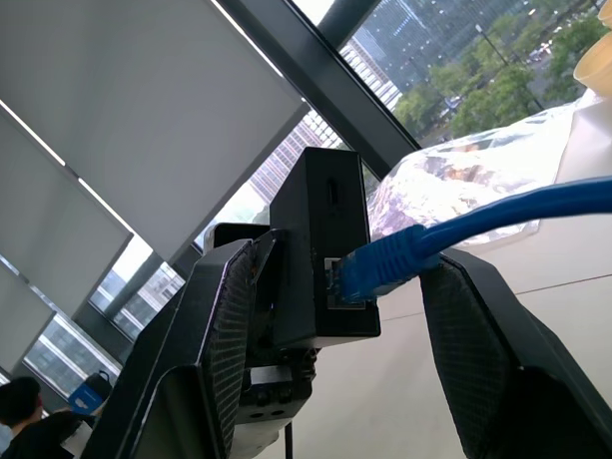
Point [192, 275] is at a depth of 8 centimetres.
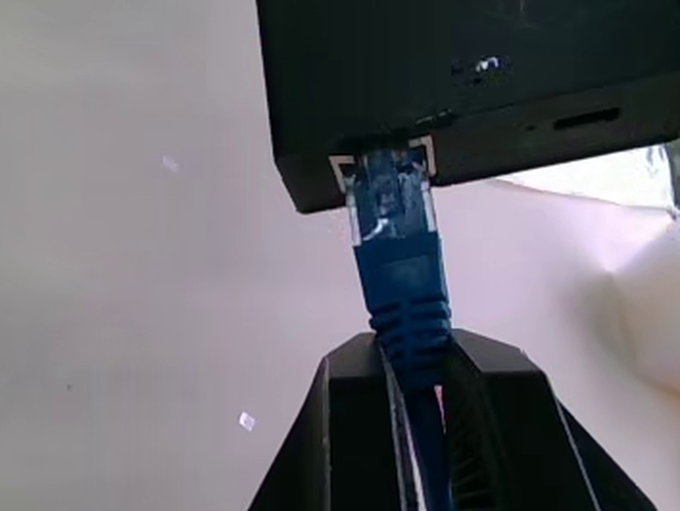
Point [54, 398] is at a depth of 21 centimetres.
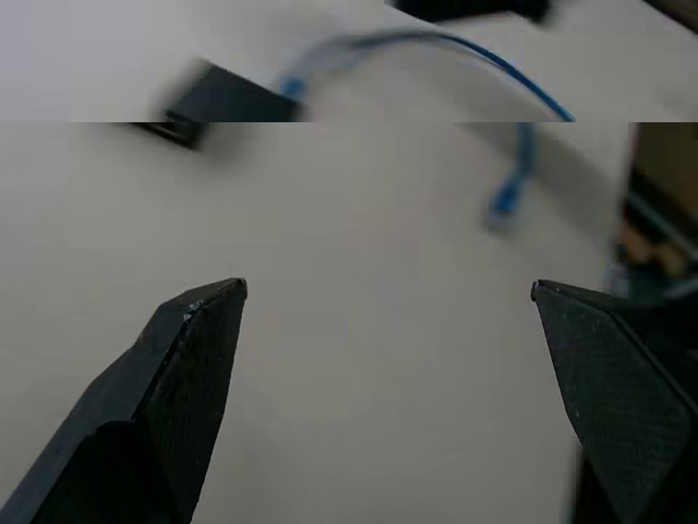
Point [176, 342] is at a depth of 7 centimetres.
